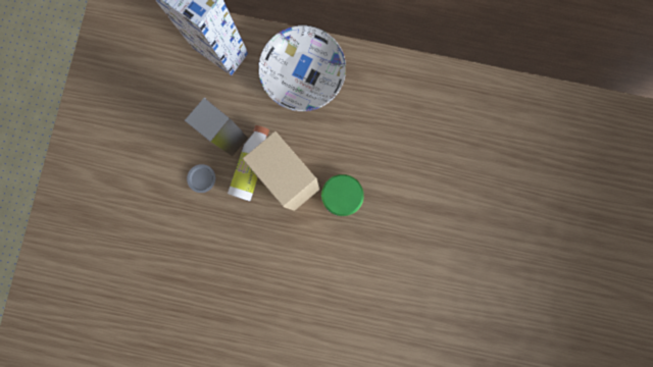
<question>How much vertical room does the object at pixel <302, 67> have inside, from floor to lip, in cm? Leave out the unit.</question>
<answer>4.1</answer>
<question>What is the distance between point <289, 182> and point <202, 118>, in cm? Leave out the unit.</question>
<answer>20.0</answer>
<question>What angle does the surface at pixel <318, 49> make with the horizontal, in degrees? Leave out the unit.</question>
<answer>31</answer>
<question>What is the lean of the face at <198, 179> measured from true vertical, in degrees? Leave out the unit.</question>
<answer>89</answer>
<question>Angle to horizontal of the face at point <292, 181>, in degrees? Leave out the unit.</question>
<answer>0</answer>
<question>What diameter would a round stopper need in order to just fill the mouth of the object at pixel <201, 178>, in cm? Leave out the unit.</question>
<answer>4.9</answer>
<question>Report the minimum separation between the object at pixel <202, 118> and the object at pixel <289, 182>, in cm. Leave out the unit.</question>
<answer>7.4</answer>
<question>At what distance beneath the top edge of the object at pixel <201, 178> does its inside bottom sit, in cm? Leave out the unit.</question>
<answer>0.7</answer>
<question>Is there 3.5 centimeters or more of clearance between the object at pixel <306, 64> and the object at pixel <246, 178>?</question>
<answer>yes</answer>
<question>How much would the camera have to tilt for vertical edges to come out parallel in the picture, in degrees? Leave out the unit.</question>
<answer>85</answer>
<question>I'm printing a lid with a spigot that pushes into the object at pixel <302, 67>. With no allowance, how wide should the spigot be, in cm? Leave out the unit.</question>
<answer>17.4</answer>
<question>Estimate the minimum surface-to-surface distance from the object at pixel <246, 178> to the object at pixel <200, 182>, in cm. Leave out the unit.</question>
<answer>3.8</answer>
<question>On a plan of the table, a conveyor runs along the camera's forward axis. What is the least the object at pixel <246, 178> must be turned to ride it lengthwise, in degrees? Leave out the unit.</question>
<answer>19</answer>
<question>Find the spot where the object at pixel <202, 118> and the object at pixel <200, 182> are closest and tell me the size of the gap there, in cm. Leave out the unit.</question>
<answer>4.6</answer>
